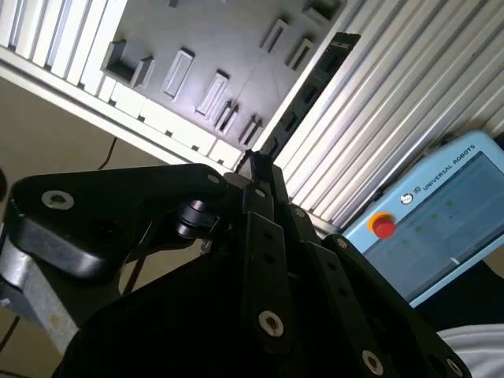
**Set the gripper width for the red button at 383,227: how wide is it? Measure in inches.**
1.1

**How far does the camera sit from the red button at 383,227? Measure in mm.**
424

